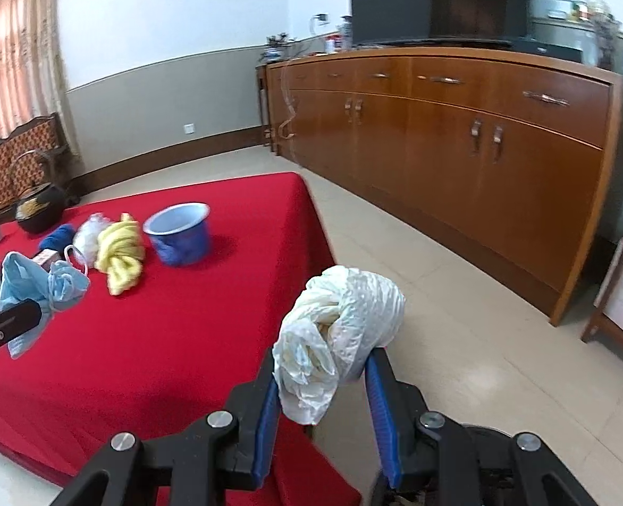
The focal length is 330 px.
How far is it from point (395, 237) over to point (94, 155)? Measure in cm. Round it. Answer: 263
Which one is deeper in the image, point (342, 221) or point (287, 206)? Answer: point (342, 221)
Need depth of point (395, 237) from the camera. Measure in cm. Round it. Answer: 134
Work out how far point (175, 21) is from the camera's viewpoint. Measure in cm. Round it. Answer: 213
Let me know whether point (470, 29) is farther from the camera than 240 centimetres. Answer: no
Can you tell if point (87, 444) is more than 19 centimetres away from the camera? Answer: yes
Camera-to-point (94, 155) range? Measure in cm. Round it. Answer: 235
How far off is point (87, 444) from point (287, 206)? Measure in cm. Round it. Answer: 44
